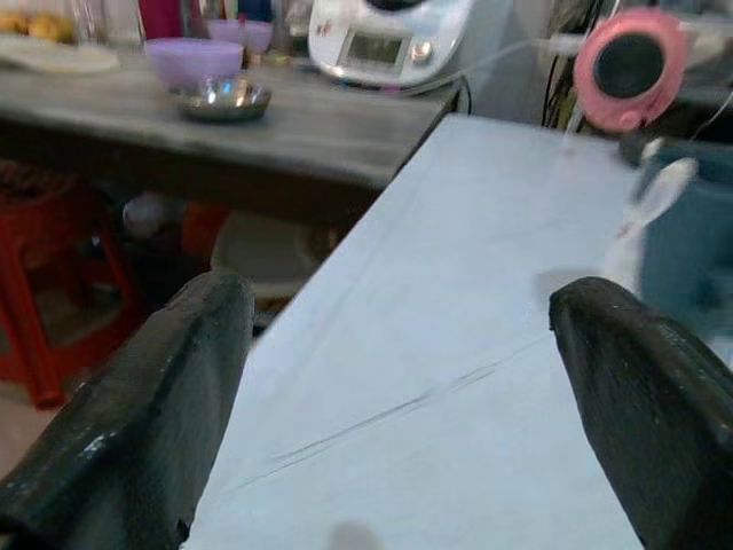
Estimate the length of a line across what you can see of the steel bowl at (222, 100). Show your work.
Physical size ≈ 12.2 cm
Opposite edges: (175, 104), (271, 97)
Apparent size = √((271 - 175)² + (104 - 97)²) = 96 px
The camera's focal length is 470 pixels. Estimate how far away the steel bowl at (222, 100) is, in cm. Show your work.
Distance from the camera = focal length × physical size / apparent size = 470 × 12.2 / 96 = 59.7 cm
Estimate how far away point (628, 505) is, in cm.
7.6
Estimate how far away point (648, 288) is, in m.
0.251
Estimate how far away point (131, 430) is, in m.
0.056
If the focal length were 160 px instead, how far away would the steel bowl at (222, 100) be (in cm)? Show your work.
Distance from the camera = focal length × physical size / apparent size = 160 × 12.2 / 96 = 20.3 cm
